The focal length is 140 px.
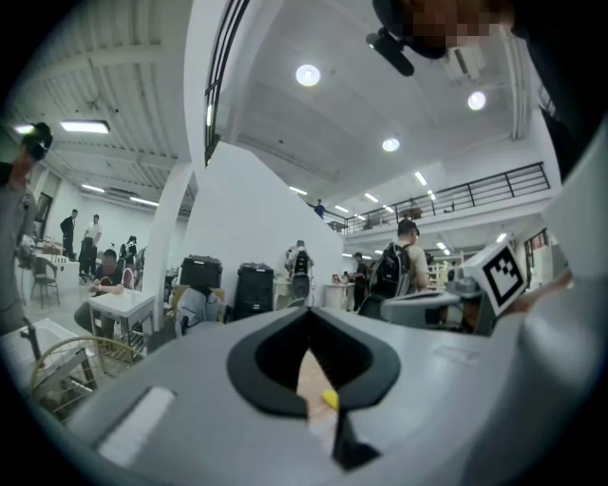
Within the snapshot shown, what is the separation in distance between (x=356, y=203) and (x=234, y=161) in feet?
24.643

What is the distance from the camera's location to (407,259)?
976mm

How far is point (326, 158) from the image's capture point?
580.2 centimetres

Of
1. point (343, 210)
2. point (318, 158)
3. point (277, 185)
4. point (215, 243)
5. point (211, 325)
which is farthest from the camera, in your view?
point (343, 210)

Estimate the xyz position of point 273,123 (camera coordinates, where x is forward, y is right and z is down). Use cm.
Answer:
(443.6, -120.4, -423.1)

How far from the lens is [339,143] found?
497.6 centimetres

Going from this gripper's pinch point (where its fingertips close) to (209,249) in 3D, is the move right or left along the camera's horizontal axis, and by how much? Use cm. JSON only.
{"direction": "left", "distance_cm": 178.3}

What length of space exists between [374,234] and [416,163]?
146.54 inches

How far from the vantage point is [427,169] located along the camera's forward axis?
4901 mm

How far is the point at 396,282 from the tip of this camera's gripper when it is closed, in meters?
1.172

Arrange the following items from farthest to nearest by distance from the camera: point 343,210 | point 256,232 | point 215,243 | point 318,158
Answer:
point 343,210 > point 318,158 > point 256,232 > point 215,243

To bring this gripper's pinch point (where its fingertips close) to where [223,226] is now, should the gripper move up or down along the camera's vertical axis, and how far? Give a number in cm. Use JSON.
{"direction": "up", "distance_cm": 26.0}

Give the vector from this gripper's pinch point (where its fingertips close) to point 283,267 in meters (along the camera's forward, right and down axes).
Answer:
(3.062, -0.504, 0.633)

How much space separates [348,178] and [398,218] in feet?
10.517

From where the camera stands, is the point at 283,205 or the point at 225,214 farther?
the point at 283,205

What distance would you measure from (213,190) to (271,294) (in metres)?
2.303

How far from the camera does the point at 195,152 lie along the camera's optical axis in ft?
5.074

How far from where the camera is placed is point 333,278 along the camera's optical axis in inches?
151.83

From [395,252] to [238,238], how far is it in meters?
2.639

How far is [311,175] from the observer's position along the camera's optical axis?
6.969 m

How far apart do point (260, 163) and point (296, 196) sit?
1.216 meters

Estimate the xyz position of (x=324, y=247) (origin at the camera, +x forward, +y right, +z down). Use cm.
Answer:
(395.3, 53.2, 28.7)

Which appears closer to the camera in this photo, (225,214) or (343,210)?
(225,214)

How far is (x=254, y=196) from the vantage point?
2978 mm

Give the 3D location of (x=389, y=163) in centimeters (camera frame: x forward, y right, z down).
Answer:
(526.7, 361.6, -318.0)

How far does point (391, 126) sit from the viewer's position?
3.716 m
